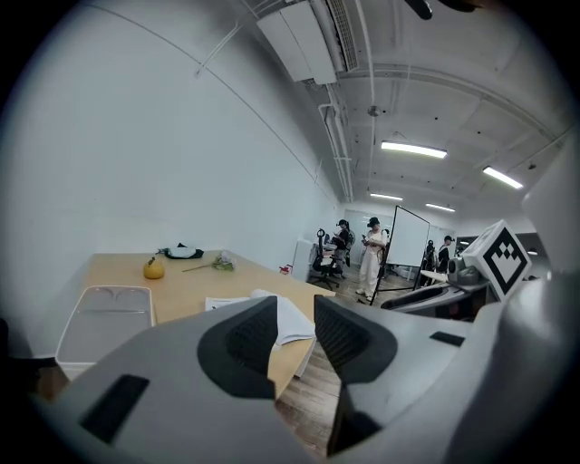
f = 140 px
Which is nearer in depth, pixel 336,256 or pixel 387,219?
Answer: pixel 336,256
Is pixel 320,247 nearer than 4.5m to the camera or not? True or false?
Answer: true
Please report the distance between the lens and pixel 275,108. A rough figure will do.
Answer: 1.3m
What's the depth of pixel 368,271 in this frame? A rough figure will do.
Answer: 2.5m
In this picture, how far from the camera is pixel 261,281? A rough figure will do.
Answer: 0.7m
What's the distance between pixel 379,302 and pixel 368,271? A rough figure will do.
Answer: 0.6m
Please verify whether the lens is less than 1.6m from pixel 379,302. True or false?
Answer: false
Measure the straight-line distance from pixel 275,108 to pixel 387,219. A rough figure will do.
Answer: 5.4m
